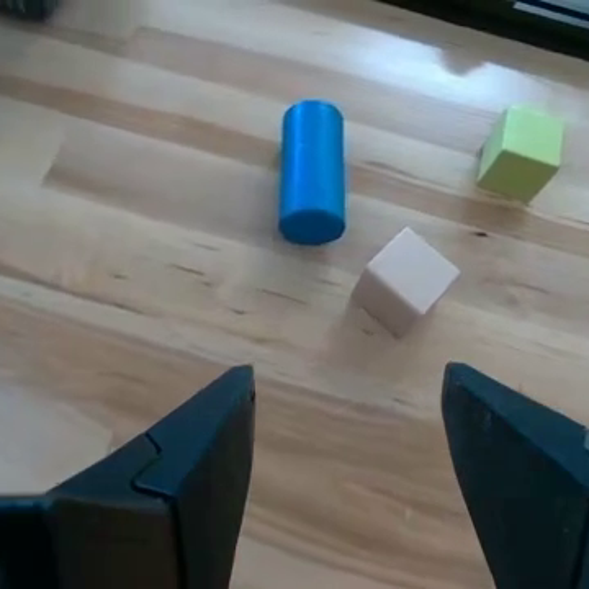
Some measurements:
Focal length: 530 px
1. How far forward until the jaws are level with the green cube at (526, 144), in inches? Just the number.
6.6
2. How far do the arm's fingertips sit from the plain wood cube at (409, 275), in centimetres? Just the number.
11.7
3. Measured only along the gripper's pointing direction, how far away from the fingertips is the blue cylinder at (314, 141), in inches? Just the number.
6.1
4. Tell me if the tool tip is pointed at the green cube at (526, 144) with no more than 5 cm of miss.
no
